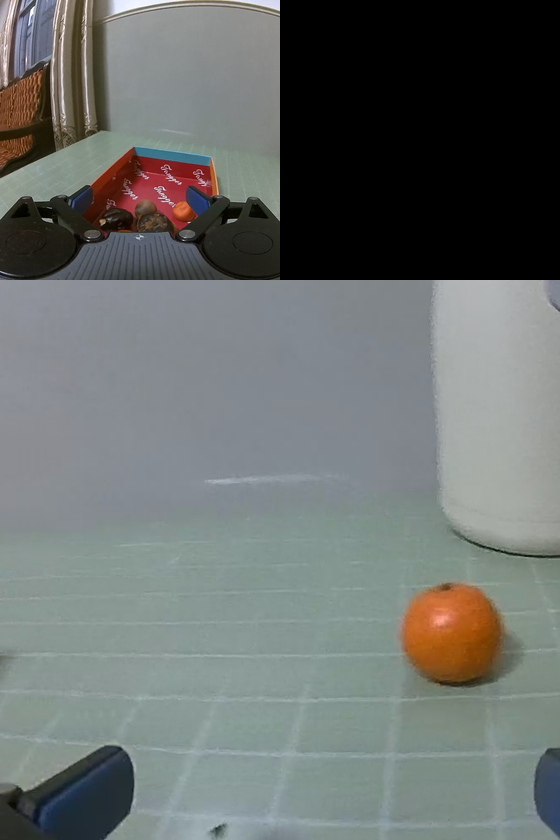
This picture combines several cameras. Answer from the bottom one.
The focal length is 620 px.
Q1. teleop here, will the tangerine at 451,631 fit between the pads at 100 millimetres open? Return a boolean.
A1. True

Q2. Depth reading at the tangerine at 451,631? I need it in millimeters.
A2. The image puts the tangerine at 451,631 at a depth of 236 millimetres.

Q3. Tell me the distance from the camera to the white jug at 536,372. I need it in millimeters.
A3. The white jug at 536,372 is at a depth of 296 millimetres.

